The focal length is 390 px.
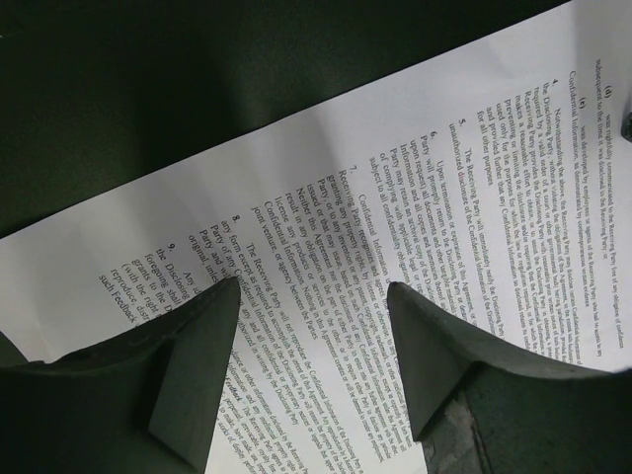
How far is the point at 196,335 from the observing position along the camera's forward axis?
0.329ft

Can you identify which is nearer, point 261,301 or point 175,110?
point 175,110

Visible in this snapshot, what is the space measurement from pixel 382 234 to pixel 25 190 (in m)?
0.126

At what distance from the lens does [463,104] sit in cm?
14.6

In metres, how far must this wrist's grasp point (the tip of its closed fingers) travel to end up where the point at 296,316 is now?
0.019

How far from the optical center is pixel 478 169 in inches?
6.20

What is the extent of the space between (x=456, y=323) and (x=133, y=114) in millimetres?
116

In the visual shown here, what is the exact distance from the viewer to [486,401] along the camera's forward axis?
67 millimetres

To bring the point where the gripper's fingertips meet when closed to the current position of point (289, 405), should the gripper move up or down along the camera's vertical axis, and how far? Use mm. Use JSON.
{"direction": "down", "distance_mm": 57}

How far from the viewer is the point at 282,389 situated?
0.173 meters

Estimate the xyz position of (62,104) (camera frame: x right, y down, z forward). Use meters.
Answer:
(-0.078, -0.042, 0.117)

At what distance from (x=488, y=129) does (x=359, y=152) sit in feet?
0.178

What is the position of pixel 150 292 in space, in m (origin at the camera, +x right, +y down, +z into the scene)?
(-0.062, 0.019, 0.143)

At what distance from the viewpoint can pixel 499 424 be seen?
0.062 meters

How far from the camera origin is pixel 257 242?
146mm

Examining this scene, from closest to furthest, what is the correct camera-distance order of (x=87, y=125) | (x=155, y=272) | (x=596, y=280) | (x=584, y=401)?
(x=584, y=401) → (x=87, y=125) → (x=155, y=272) → (x=596, y=280)

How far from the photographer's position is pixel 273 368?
0.168m

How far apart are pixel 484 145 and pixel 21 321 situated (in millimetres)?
187

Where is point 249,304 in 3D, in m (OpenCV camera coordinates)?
(-0.027, 0.026, 0.154)

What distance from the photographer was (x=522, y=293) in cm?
18.7

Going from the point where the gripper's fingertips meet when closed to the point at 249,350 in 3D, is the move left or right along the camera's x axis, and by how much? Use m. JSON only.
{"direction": "left", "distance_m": 0.027}

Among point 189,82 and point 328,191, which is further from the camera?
point 328,191

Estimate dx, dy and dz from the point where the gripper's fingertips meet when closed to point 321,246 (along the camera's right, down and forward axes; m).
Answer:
(0.003, -0.017, 0.004)

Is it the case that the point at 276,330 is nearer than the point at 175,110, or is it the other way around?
the point at 175,110

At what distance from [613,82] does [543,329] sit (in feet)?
0.393

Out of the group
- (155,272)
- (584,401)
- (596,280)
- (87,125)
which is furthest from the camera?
(596,280)

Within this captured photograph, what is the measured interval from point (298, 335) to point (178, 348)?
83 mm
